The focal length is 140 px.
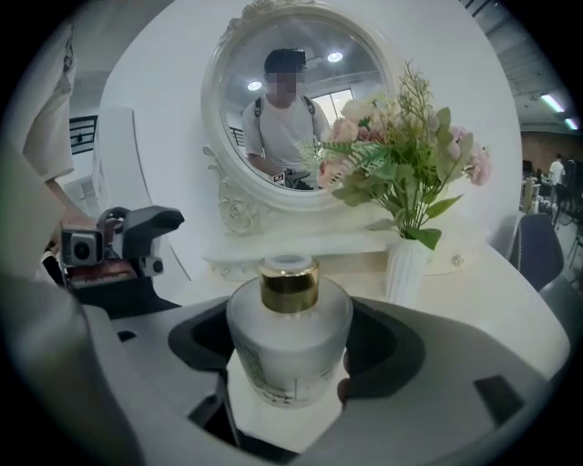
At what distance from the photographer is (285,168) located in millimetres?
372

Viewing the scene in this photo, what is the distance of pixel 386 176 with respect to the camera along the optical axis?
0.10 metres

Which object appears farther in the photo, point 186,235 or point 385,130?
point 186,235

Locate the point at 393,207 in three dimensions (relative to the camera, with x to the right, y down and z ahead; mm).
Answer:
(129, -31, 151)

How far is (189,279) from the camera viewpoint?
84.1 cm

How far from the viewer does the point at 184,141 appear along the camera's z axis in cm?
38.2

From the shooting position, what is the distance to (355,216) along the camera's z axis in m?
0.31

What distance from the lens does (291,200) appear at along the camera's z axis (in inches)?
13.40

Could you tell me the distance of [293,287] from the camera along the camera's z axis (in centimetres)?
6.2

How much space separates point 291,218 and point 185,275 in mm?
951

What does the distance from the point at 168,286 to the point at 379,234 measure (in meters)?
1.19

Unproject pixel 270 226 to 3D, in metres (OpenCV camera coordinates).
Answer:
(-0.064, -0.016, 0.400)

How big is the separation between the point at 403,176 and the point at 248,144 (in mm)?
393

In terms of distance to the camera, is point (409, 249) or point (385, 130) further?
point (409, 249)

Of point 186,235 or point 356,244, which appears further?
point 186,235

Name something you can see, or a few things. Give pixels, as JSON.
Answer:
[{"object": "round ornate mirror", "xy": [291, 101]}, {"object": "small bottle", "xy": [289, 337]}]

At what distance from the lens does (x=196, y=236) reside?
577mm

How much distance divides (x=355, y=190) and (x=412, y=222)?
0.09 m
